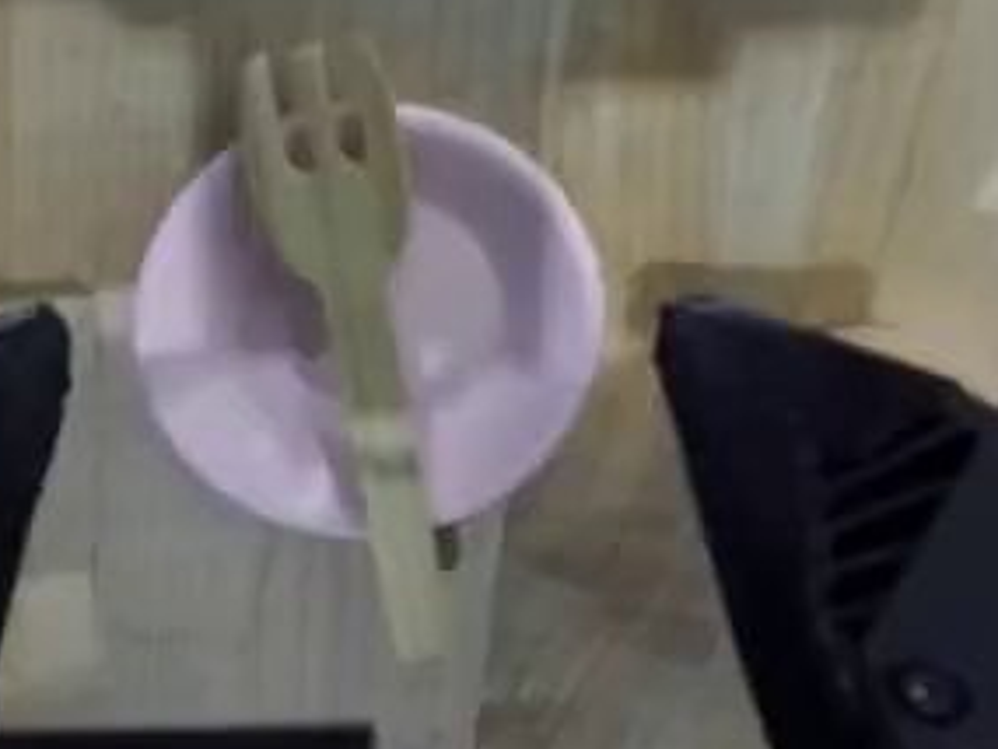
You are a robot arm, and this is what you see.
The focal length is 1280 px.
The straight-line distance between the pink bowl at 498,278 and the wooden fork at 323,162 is 4 cm.
